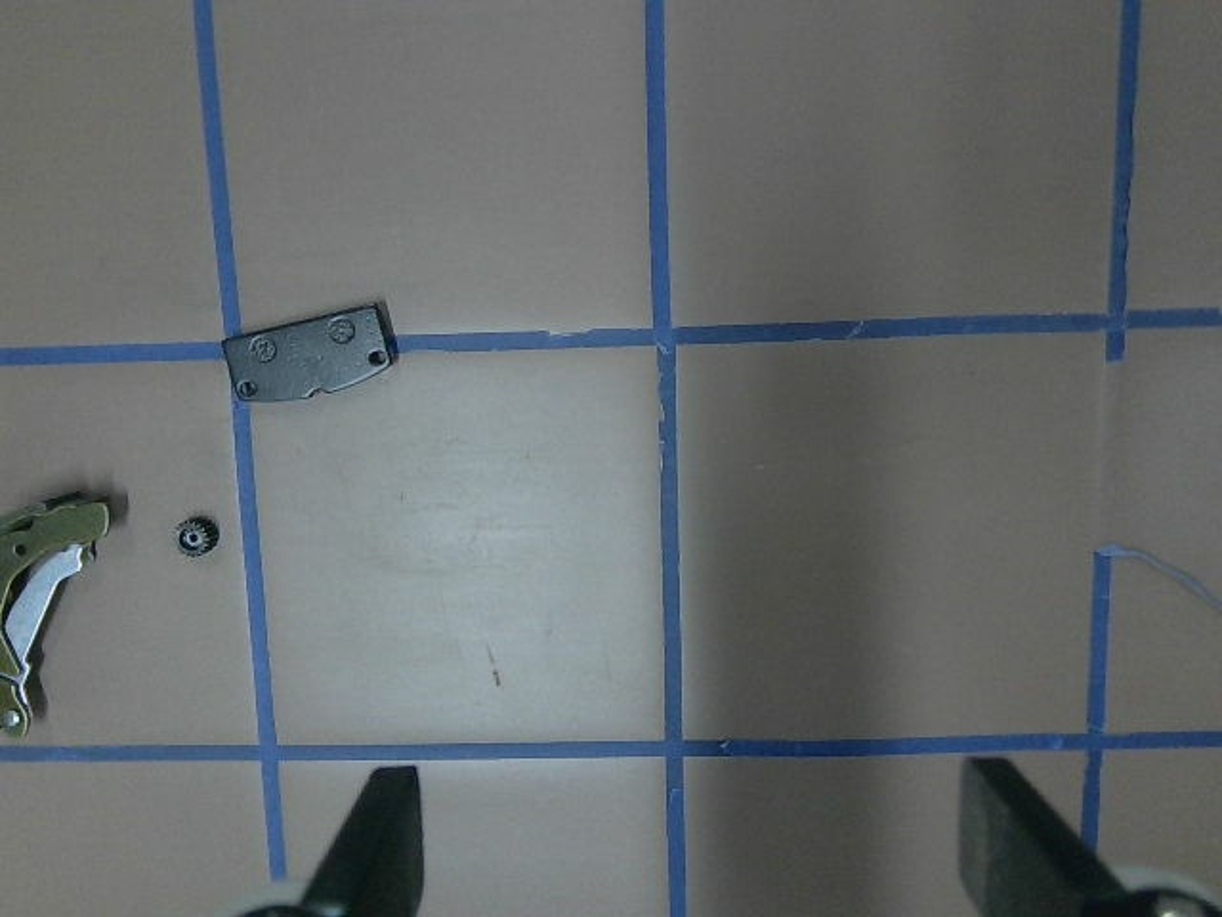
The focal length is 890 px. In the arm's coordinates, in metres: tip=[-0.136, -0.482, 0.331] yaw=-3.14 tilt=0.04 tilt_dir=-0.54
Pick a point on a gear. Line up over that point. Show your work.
Gear: pixel (197, 533)
Going straight down, the gripper lands at: (662, 506)
Error right in the picture ~ -0.265 m
Error up in the picture ~ -0.011 m
Picture right, in the arm's axes = (cos(yaw), sin(yaw)) = (cos(-3.14), sin(-3.14)) = (-1.000, -0.002)
Picture up, in the arm's axes = (-sin(yaw), cos(yaw)) = (0.002, -1.000)
Move = error right * picture right + error up * picture up = -0.265 * (-1.000, -0.002) + (-0.011) * (0.002, -1.000) = (0.265, 0.012) m
Target = tip + move = (-0.136, -0.482) + (0.265, 0.012) = (0.129, -0.470) m
Length of the move = sqrt(0.265**2 + 0.012**2) = 0.265 m
Lined up to begin with (within 0.02 m)? 0.265 >= 0.02, so no
